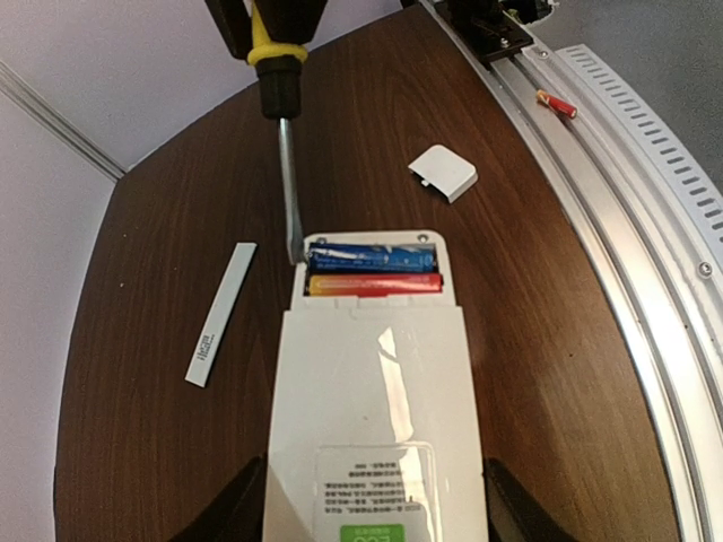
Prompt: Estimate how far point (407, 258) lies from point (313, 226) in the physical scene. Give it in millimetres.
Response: 236mm

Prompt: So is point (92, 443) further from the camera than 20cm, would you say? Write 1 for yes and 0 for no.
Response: 1

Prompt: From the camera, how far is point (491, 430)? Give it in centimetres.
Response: 21.4cm

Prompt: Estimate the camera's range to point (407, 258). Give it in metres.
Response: 0.128m

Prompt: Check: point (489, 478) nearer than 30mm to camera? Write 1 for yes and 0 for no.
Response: 0

